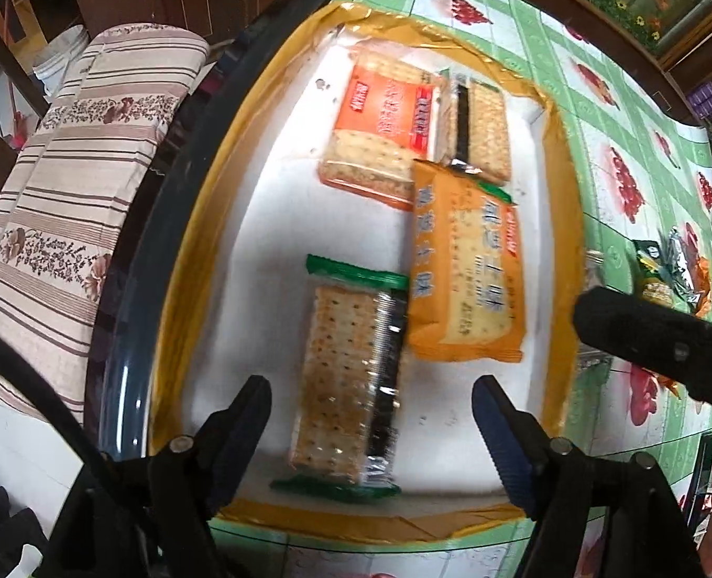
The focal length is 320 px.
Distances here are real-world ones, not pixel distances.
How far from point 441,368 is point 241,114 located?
15.6cm

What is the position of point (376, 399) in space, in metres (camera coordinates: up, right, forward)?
(-0.047, 0.008, 0.131)

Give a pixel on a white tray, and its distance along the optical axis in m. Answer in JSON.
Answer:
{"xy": [269, 225], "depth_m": 0.158}

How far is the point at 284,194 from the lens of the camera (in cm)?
16.3

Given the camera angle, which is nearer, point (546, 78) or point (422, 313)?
point (422, 313)

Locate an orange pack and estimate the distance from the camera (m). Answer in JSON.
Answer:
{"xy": [379, 131], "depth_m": 0.161}

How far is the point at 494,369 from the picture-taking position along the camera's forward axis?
16.4cm

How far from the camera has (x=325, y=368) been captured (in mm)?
132

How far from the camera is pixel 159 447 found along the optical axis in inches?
3.69

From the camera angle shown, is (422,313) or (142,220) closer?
(422,313)

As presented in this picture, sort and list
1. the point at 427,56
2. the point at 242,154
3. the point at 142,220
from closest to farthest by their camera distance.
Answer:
1. the point at 242,154
2. the point at 142,220
3. the point at 427,56

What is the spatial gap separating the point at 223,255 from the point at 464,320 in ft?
0.375

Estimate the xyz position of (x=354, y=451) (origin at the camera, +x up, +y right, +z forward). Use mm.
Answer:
(-69, -1, 125)

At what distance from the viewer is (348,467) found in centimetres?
12.3

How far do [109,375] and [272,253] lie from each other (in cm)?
11.1

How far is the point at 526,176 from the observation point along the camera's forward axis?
201 millimetres

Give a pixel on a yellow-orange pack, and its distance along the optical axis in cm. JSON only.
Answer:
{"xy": [466, 262], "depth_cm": 14.1}

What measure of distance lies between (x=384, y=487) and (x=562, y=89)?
40.8 centimetres

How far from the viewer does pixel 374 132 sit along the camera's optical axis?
160 mm

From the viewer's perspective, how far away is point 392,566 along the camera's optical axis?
0.130 m

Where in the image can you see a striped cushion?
(70,204)
